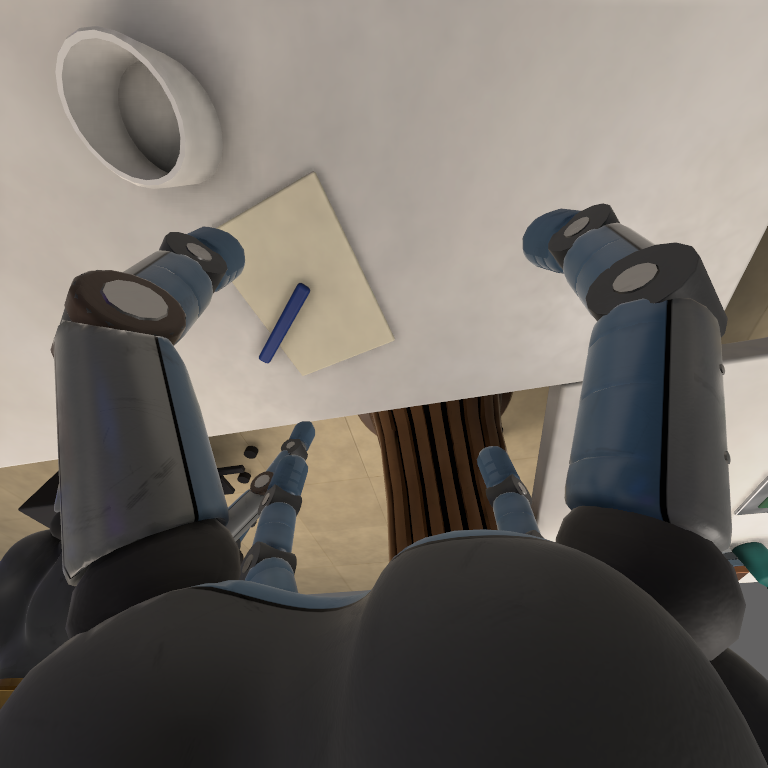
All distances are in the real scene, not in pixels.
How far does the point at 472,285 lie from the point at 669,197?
222mm

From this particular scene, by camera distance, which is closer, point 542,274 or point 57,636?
point 57,636

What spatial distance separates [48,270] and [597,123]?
0.656 m

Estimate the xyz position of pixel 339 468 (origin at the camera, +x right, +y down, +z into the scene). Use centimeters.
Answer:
(-27.0, 51.3, 180.3)

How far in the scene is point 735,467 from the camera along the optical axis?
608 mm

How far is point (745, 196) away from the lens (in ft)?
1.072

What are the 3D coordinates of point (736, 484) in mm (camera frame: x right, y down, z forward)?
(763, 217, 642)

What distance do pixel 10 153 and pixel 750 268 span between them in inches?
74.76

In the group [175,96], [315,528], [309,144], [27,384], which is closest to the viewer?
[175,96]

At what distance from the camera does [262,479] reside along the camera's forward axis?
25.3 cm

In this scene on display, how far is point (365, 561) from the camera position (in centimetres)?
257.5

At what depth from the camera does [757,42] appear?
0.259 metres

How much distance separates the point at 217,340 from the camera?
1.445ft

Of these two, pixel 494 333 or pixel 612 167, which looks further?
pixel 494 333

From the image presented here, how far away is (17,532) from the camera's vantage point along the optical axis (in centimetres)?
231.7

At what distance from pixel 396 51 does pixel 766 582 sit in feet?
4.358

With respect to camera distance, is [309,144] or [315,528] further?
[315,528]

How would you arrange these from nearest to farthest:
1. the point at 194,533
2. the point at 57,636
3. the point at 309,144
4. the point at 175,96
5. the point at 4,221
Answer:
the point at 194,533
the point at 57,636
the point at 175,96
the point at 309,144
the point at 4,221

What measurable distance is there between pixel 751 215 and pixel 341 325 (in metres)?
0.496

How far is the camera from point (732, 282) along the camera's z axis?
1.257 feet

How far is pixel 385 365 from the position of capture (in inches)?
18.29

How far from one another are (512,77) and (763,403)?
656 millimetres

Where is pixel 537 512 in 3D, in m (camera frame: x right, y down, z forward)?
(0.377, 0.315, 0.728)
